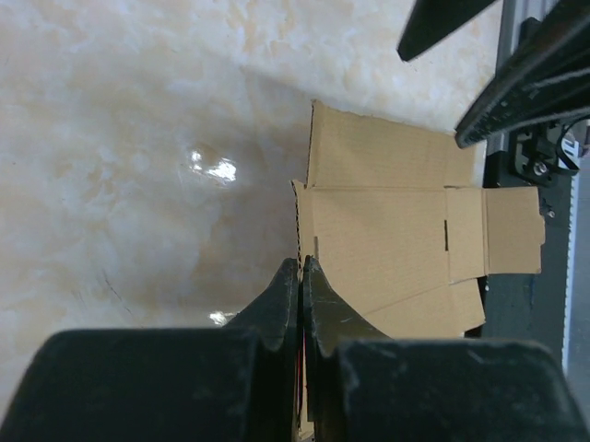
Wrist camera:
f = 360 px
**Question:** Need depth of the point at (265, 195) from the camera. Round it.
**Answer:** Somewhere near 11 inches.

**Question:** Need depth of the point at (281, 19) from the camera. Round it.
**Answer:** Somewhere near 12 inches.

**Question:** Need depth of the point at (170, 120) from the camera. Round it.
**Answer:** Somewhere near 10 inches.

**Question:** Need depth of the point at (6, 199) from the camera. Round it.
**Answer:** Somewhere near 9 inches.

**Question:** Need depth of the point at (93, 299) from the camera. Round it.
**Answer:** Somewhere near 9 inches.

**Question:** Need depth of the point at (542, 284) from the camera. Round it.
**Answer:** Somewhere near 15 inches.

